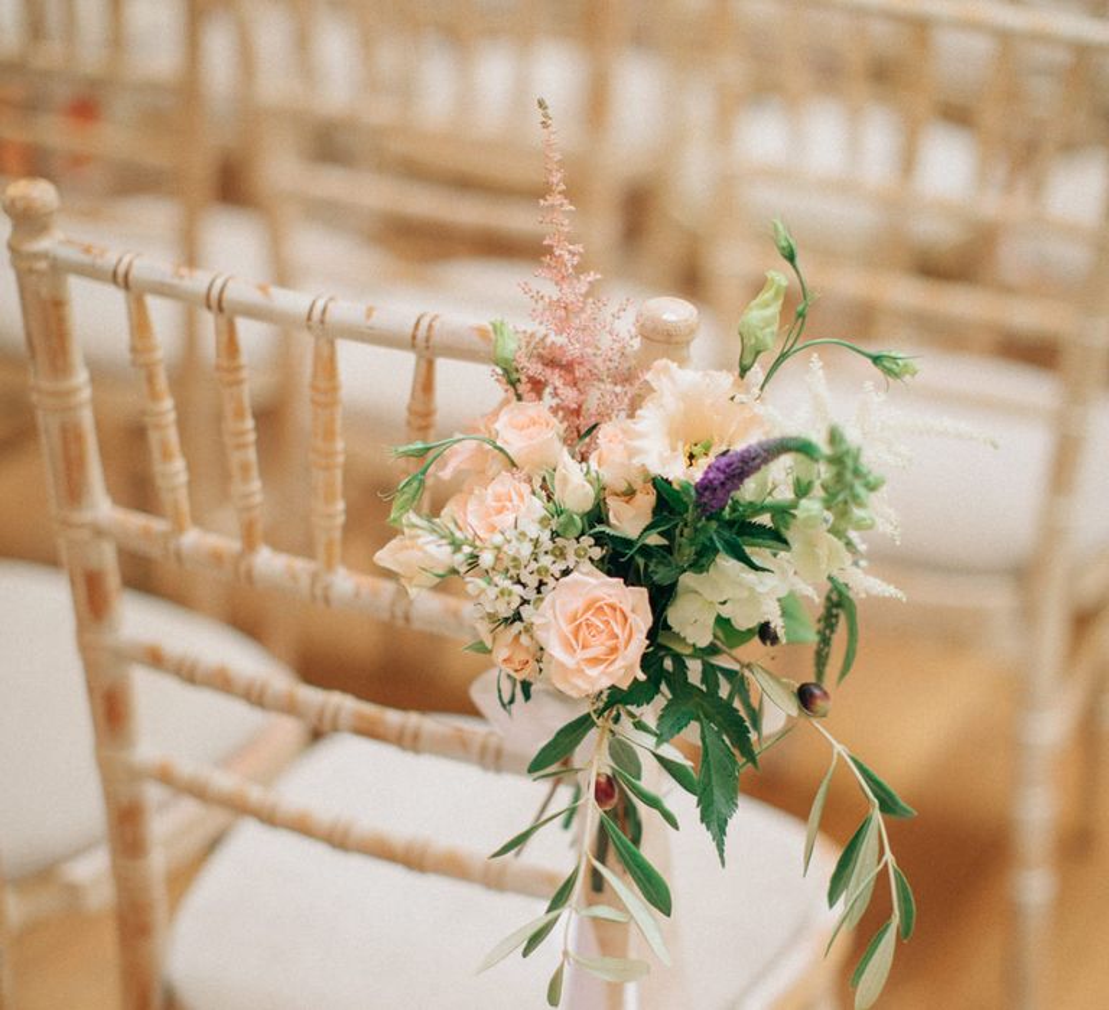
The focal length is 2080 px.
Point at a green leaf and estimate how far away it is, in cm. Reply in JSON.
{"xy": [716, 784], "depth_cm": 97.1}
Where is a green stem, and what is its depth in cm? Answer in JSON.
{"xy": [588, 827], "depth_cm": 95.8}
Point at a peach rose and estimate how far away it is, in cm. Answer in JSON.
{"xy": [592, 632], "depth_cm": 95.0}
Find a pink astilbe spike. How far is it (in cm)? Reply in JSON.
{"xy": [572, 322], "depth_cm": 98.7}
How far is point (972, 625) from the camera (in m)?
1.749
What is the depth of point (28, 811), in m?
1.451
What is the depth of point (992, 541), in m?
1.762
